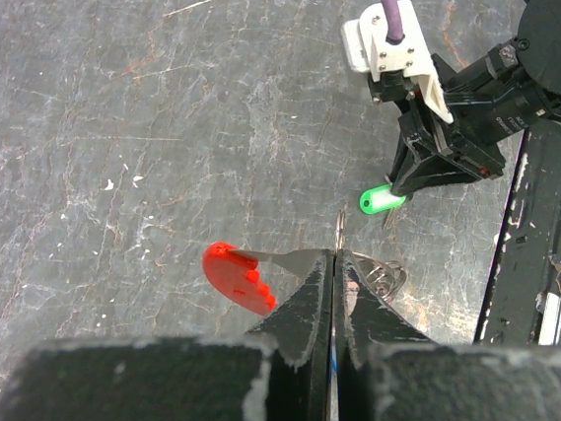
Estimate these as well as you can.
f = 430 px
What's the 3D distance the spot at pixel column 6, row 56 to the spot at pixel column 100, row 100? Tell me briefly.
Best guess: 11.6 centimetres.
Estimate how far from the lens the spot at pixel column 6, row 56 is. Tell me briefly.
Estimated at 47.7 centimetres.
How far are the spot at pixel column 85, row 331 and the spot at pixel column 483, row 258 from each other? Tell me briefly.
roughly 34.0 centimetres
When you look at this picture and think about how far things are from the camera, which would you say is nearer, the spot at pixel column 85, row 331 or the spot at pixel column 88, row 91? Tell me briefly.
The spot at pixel column 85, row 331 is closest.
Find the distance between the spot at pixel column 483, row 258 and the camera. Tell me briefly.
Roughly 36.1 centimetres from the viewpoint.
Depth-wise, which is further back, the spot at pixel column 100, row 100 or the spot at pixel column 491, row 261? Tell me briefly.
The spot at pixel column 100, row 100 is the more distant one.
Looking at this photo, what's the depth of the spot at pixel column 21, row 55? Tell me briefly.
I'd estimate 47.6 centimetres.
